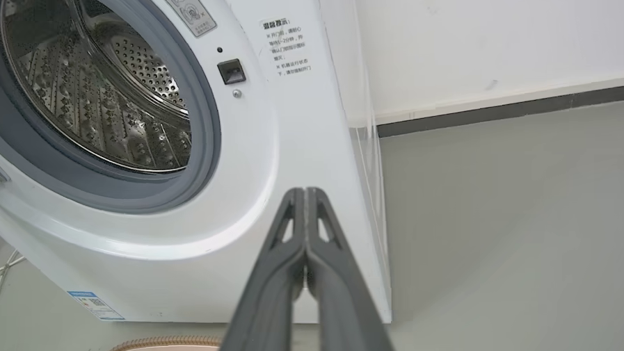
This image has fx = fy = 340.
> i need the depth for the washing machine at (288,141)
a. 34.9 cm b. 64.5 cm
a
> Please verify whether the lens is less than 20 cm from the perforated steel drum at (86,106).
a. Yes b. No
b
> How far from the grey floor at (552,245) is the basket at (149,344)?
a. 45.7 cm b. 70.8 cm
b
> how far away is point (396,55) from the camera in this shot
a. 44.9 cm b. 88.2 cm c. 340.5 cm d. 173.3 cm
b
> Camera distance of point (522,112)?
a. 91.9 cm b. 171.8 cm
a
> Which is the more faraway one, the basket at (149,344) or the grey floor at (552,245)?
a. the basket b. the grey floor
b
